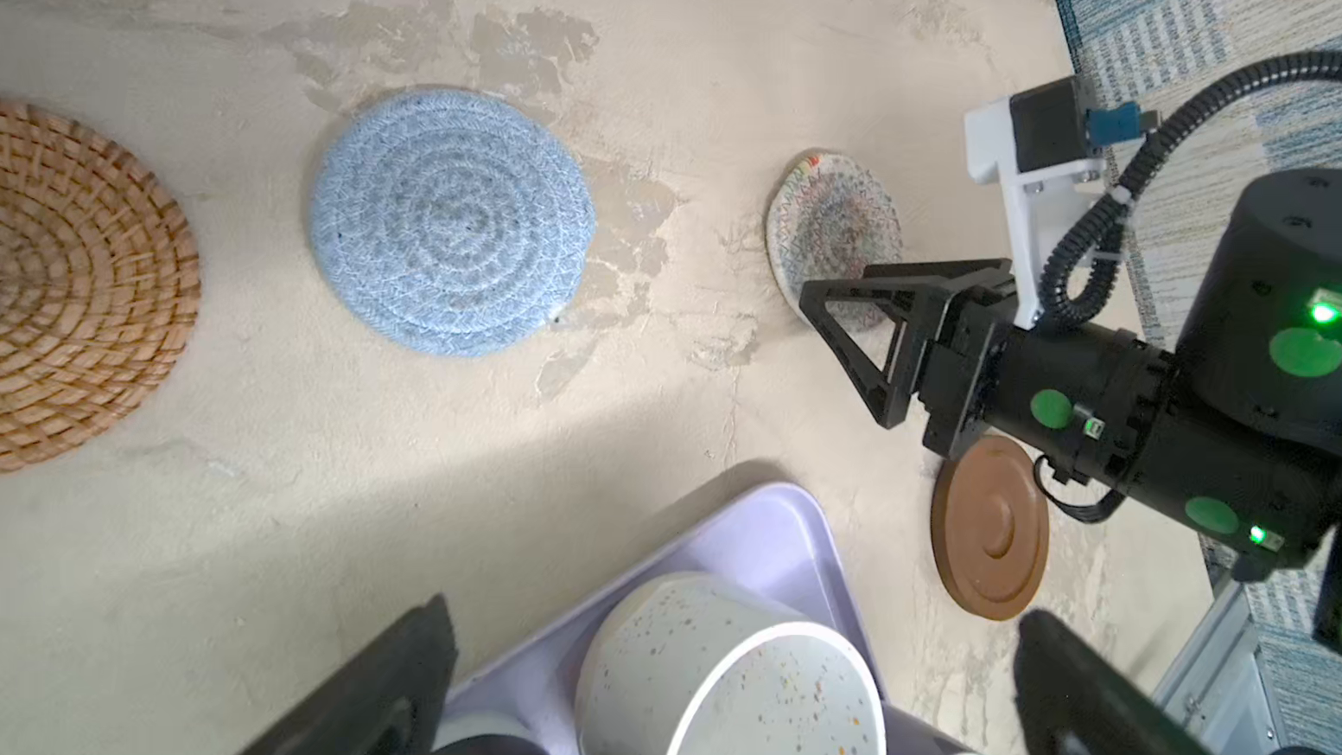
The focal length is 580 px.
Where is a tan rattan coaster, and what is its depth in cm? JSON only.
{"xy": [64, 239], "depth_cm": 18.2}
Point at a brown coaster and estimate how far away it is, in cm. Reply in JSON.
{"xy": [991, 532], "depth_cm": 38.5}
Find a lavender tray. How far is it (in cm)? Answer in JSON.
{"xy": [760, 542], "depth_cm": 29.5}
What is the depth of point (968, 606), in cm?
36.4
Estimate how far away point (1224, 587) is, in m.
0.56
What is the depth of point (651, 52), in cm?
30.5
